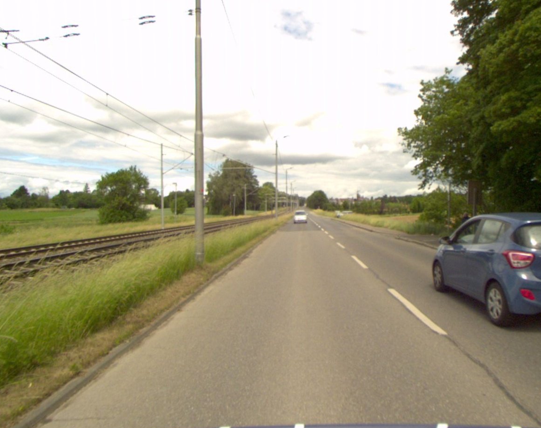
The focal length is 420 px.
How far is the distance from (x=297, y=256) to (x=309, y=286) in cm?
603

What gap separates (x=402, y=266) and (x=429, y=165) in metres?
11.8

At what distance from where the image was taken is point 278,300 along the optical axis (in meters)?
7.96

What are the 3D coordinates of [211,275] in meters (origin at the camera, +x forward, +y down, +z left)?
(10.48, 1.49, 1.40)

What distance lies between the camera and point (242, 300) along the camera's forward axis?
27.2 ft

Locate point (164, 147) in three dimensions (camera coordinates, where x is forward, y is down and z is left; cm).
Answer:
(4369, -672, 1055)

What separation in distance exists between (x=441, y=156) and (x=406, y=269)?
10729 mm

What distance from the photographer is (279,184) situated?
4256 centimetres

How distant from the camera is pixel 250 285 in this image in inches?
387

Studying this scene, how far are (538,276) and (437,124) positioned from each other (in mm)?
22310

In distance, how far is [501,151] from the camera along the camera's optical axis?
16.5 m

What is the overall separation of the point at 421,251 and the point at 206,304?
11271mm

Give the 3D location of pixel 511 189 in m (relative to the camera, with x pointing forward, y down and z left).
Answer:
(18.75, -1.12, -11.14)

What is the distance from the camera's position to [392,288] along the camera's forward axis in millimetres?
8653

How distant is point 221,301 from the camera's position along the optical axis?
8.27 m

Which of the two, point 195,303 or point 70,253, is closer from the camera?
point 195,303

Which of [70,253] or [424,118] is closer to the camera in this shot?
[70,253]

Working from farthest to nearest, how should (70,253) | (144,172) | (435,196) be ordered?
1. (144,172)
2. (435,196)
3. (70,253)

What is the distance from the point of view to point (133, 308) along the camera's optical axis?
683cm

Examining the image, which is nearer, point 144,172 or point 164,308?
point 164,308

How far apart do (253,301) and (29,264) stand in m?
9.02

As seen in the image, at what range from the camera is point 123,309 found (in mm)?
6371

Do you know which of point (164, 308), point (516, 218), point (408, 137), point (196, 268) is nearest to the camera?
point (164, 308)
